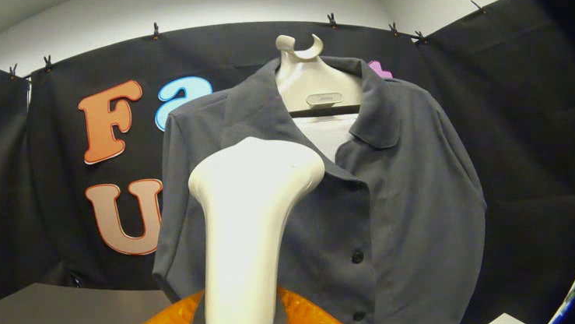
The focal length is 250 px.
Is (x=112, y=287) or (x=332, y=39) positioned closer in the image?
(x=112, y=287)

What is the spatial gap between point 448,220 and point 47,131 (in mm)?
1321

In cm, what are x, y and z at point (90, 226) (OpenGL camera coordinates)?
(-77.3, -28.2, -75.9)

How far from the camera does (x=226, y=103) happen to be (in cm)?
30.7

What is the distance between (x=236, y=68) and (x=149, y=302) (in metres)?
0.961

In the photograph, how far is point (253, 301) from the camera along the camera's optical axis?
0.096m

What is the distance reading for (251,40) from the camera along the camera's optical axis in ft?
3.248

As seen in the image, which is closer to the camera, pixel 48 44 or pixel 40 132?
pixel 40 132

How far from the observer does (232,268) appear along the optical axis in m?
0.106

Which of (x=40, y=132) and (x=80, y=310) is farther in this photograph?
(x=40, y=132)

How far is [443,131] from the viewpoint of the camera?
1.093ft

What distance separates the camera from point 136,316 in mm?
331

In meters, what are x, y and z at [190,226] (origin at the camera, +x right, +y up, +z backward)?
(-0.101, -0.077, -0.245)

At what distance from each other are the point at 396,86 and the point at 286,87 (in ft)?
0.566

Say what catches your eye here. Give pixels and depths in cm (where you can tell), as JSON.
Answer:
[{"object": "white garment steamer", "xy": [244, 269], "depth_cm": 10.6}, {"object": "dark grey button-up shirt", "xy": [403, 206], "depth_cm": 30.0}, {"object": "pale hanger", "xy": [313, 86]}]

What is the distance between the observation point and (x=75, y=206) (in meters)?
0.754

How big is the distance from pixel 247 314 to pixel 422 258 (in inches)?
11.39

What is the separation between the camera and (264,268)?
0.362ft
